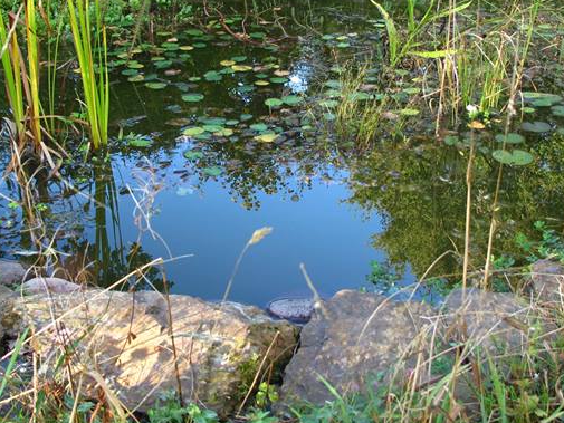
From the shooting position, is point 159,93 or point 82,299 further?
point 159,93

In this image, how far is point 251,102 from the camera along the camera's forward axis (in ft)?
13.8

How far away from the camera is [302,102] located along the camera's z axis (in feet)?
13.6

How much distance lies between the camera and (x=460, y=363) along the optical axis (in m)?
1.91

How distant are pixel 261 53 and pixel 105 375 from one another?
2.95 metres

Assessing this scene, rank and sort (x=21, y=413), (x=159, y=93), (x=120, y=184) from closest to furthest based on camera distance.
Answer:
(x=21, y=413) < (x=120, y=184) < (x=159, y=93)

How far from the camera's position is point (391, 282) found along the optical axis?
9.62 feet

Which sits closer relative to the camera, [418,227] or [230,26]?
[418,227]

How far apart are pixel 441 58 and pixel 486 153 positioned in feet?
2.01

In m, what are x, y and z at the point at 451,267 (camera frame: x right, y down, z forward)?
(0.55, 0.18, 2.99)

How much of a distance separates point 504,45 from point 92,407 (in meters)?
2.71

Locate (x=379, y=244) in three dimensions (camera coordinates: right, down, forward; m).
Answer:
(0.33, 0.11, 3.17)

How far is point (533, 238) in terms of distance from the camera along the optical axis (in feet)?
10.3

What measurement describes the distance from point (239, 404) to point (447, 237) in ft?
4.09

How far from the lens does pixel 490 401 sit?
1.94 metres

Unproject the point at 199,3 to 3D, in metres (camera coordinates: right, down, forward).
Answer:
(-0.51, -1.27, 5.56)

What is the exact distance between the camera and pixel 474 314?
7.12 ft

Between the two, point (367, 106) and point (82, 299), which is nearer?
point (82, 299)

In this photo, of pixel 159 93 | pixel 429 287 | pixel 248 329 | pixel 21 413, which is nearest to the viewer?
pixel 21 413

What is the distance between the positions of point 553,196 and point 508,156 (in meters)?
0.31

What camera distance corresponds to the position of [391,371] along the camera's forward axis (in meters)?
2.06

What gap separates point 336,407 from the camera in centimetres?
191

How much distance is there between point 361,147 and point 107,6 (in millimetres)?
1926
